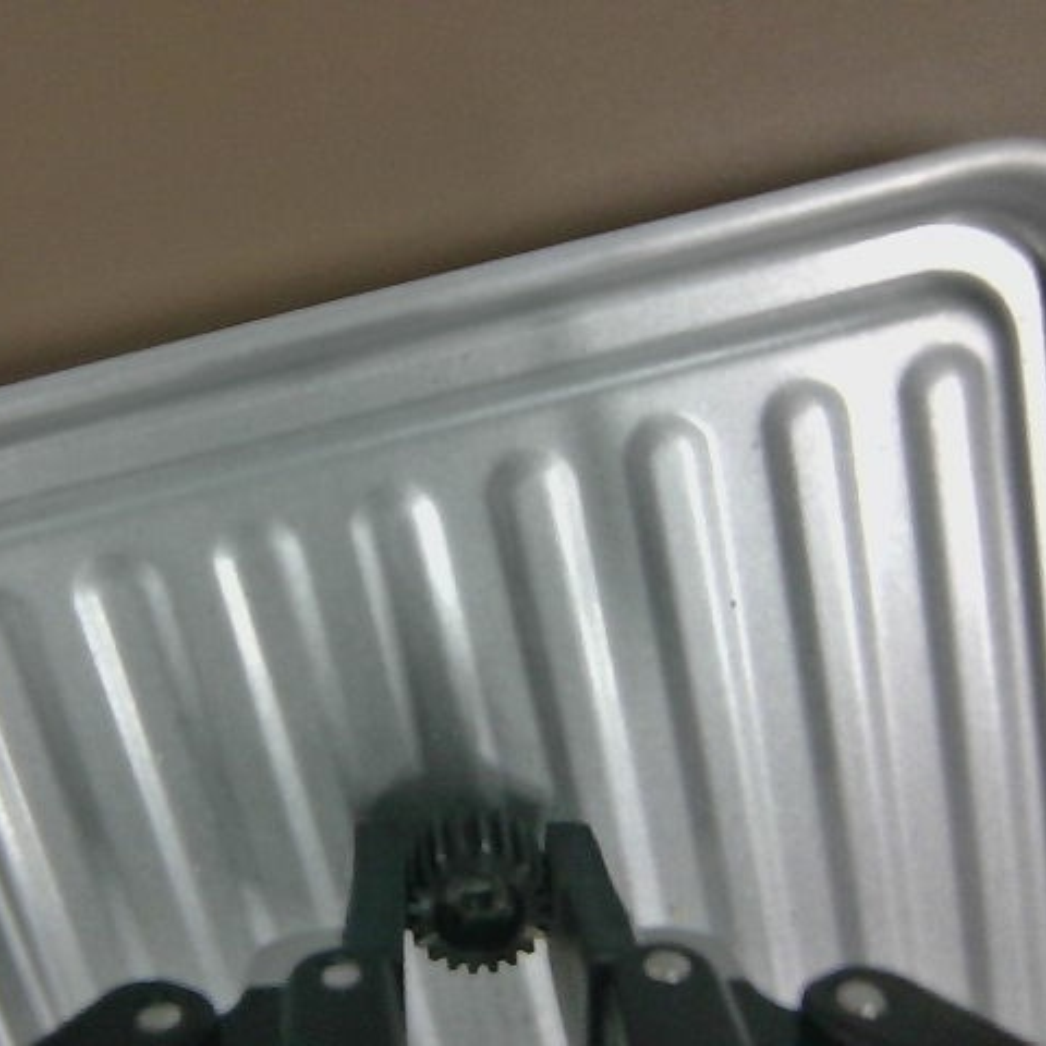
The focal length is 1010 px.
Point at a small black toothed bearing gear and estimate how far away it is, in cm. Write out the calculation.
Pixel: (478, 905)
Edges: (477, 811), (477, 970)
Span in pixels = 970 - 811 = 159 px
True span ≈ 2.2 cm
Distance from the camera = focal length · true span / span in pixels = 1010 · 2.2 / 159 = 14.0 cm
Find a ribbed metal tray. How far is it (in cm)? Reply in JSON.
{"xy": [659, 528], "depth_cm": 14.7}
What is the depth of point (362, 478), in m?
0.143
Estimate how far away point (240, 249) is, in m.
0.137
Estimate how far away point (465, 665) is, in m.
0.150
